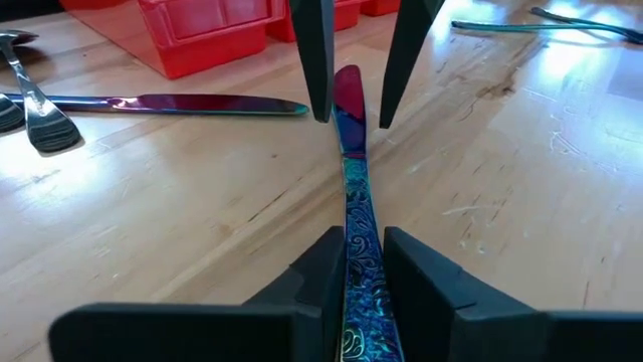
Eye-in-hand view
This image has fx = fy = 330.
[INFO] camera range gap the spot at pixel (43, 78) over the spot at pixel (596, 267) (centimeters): 12
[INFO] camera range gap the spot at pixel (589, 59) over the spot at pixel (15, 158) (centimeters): 8
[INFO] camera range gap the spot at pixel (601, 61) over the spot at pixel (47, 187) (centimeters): 9
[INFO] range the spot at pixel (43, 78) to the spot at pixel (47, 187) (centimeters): 14
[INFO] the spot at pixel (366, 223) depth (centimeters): 10
